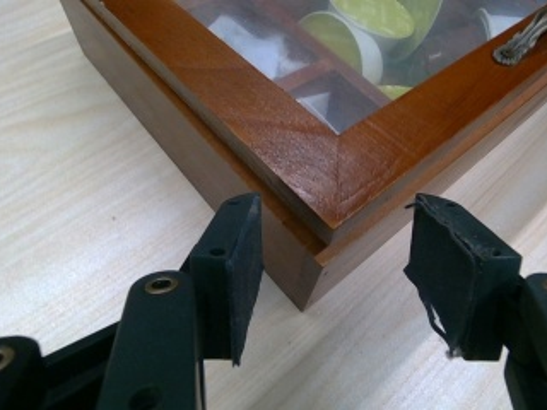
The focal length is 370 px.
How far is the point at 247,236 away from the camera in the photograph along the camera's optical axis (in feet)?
0.295

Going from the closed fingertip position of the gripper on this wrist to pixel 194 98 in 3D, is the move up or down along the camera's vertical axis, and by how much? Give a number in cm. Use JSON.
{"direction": "up", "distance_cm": 3.8}

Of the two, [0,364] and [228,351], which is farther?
[228,351]

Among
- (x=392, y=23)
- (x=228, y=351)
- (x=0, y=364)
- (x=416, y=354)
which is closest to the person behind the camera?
(x=0, y=364)

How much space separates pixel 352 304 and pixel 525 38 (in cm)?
12.4

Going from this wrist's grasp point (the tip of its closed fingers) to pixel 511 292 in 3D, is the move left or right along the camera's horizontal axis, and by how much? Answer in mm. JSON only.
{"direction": "right", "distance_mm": 22}

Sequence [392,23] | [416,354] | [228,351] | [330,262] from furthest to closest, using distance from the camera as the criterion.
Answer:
1. [392,23]
2. [416,354]
3. [330,262]
4. [228,351]

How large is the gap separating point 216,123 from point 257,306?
7.8 centimetres

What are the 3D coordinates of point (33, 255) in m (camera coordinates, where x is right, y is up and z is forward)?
(-0.096, -0.020, 0.158)

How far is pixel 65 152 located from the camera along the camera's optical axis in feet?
0.610

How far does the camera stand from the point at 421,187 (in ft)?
0.384

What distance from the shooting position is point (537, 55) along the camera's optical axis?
131 mm

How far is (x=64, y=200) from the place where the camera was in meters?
0.172

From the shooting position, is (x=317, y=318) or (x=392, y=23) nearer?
(x=317, y=318)

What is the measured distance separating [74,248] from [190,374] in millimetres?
127

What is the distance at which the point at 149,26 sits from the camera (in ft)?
0.422

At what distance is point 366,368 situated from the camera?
0.139m

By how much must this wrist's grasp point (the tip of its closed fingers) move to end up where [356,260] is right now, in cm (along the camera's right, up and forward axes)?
(1.3, -1.4, 3.3)

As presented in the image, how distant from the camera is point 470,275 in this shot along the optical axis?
6.3cm

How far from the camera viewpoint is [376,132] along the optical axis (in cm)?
9.8

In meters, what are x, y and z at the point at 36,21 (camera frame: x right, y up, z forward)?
(-0.142, 0.111, 0.237)

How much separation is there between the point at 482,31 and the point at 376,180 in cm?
13.7

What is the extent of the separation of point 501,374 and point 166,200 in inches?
6.25

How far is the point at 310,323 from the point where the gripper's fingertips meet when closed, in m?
0.053

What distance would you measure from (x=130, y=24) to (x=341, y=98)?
0.267ft

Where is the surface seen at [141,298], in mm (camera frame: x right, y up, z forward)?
(-25, -17, 72)

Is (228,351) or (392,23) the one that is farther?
(392,23)
